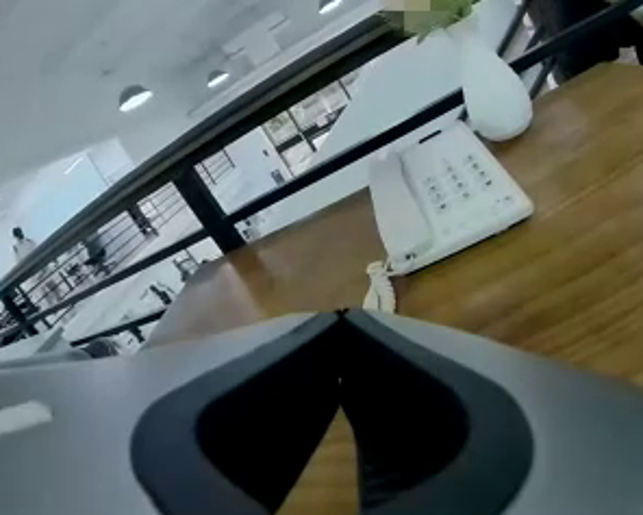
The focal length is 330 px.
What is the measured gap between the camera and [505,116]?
0.532m

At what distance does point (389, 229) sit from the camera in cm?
41.9

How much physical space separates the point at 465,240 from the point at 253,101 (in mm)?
679

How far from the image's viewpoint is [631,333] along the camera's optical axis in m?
0.218

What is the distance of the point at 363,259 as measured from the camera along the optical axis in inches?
22.40

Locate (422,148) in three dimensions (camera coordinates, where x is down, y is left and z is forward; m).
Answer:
(-0.178, -0.172, 0.516)

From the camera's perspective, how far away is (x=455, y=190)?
426 millimetres

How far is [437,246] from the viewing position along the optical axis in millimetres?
392

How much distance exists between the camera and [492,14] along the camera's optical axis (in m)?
1.720

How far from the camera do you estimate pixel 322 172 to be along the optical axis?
857 mm

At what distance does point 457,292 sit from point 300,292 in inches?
11.40

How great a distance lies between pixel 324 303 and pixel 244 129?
1.897ft

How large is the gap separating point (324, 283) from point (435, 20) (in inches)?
19.40

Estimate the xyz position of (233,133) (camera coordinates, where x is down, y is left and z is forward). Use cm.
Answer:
(-33.8, 25.5, 86.7)

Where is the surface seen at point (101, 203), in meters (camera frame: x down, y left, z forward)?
(-0.154, 0.805, 1.087)

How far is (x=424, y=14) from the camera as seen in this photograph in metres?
0.421
